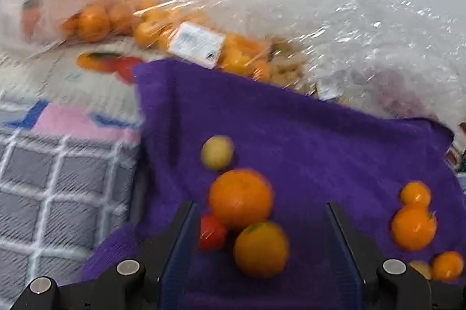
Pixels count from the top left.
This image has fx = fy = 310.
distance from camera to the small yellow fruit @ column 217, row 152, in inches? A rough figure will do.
9 in
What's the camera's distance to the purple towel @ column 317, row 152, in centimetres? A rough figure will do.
30 cm
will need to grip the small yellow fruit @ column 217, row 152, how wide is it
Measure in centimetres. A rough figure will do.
2 cm
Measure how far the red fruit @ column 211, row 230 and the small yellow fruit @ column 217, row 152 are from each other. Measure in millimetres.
66 mm
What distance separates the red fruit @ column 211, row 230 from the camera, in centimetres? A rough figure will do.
17 cm
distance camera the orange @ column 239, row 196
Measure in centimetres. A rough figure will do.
19 cm
